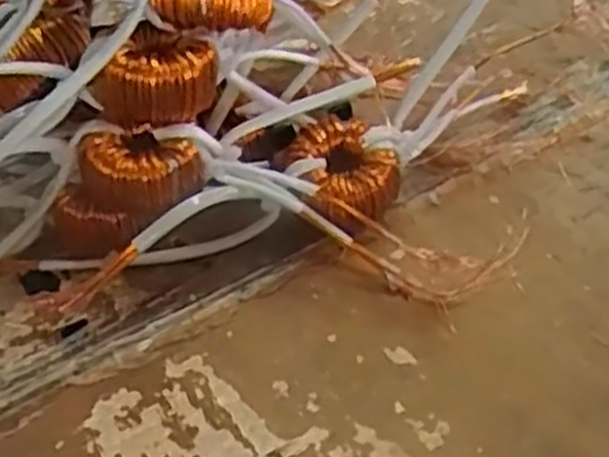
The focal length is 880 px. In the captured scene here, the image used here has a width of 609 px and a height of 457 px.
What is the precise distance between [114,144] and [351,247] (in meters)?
0.174

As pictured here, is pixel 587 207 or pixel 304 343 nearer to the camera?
pixel 304 343

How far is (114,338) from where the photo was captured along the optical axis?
55.7 centimetres

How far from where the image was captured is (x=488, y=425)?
1.642ft

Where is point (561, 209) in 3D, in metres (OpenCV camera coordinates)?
(0.181, -0.014, 0.630)

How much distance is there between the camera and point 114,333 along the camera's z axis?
22.05 inches

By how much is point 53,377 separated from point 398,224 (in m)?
0.262

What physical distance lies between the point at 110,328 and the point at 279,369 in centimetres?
11.7

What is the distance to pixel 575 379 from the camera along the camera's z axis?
521mm

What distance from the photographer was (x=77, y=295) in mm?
554

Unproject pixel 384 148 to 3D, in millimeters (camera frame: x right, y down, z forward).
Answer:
(55, -55, 609)

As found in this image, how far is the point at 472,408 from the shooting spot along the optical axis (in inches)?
20.07

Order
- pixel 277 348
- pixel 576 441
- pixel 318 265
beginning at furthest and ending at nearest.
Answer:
pixel 318 265, pixel 277 348, pixel 576 441

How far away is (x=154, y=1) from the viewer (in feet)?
1.793

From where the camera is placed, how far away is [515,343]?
542 millimetres

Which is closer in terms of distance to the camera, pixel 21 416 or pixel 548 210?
pixel 21 416

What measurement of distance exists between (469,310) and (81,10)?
347 millimetres

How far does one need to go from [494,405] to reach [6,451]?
0.284 m

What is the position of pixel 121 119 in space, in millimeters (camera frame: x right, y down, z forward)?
(-116, -69, 554)

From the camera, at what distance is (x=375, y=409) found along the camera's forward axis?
1.678 feet

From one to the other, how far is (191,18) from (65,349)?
224 millimetres

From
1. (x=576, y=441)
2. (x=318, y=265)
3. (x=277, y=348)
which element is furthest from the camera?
(x=318, y=265)
